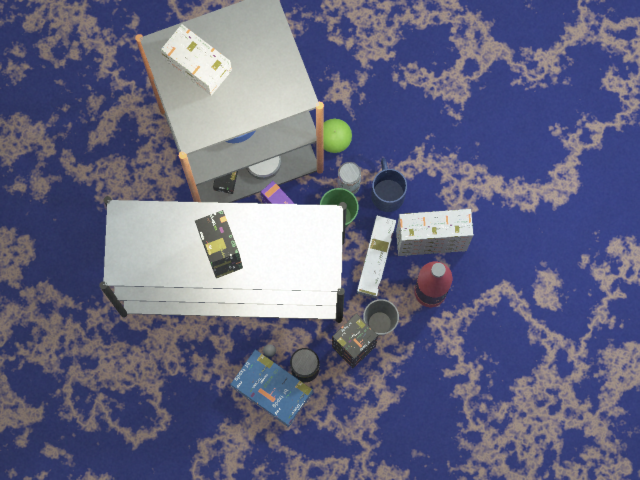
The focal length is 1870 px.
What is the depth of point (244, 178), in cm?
440.1
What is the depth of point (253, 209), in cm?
397.7
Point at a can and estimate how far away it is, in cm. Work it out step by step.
Pixel: (349, 177)
Edge pixels: (348, 189), (350, 162)
Size in the image = √((350 − 348)² + (189 − 162)²) = 27 px
True size ≈ 6.2 cm
Depth = focal length × true size ÷ size in the image = 1870 × 6.2 ÷ 27 = 429.4 cm
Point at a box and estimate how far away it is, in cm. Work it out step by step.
Pixel: (376, 256)
Edge pixels: (366, 295), (386, 218)
Size in the image = √((386 − 366)² + (295 − 218)²) = 80 px
True size ≈ 18.8 cm
Depth = focal length × true size ÷ size in the image = 1870 × 18.8 ÷ 80 = 439.4 cm
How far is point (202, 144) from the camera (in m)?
3.813
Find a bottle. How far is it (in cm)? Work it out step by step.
Pixel: (433, 284)
Edge pixels: (418, 278), (448, 290)
Size in the image = √((448 − 418)² + (290 − 278)²) = 32 px
True size ≈ 7.4 cm
Depth = focal length × true size ÷ size in the image = 1870 × 7.4 ÷ 32 = 432.4 cm
